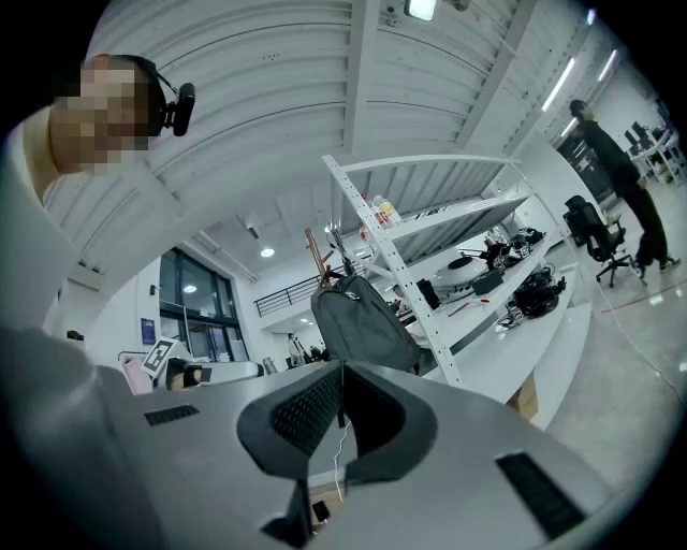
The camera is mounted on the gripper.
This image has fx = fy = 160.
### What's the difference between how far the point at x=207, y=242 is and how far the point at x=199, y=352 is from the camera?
Approximately 3.0 feet

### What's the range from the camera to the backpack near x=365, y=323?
Approximately 1.7 feet

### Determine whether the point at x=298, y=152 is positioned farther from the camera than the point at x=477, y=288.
Yes

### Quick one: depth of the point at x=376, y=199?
Approximately 2.2 feet

